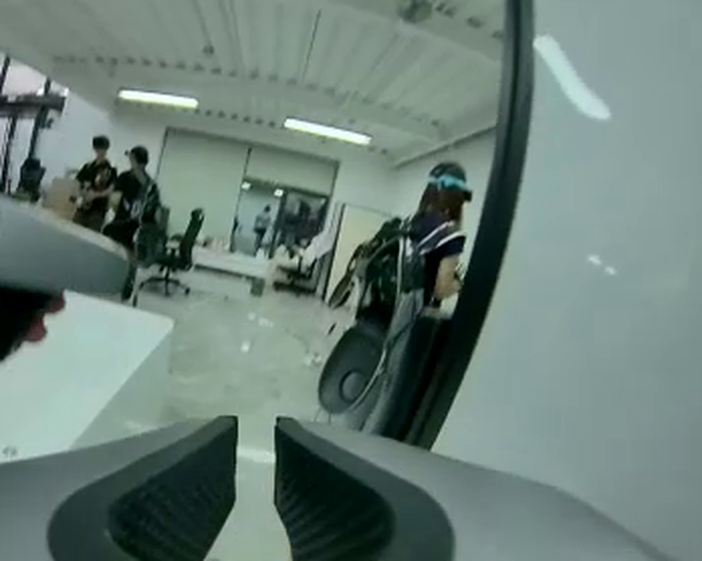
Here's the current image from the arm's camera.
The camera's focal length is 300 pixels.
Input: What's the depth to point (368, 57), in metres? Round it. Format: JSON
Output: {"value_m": 2.54}
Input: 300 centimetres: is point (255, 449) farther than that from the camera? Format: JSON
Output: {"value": false}
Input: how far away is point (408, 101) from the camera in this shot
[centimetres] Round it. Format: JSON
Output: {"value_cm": 335}
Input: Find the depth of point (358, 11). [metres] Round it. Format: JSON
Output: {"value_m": 1.66}
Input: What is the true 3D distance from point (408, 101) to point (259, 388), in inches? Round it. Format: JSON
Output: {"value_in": 135}
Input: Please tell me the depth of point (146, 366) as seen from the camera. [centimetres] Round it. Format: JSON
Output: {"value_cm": 105}
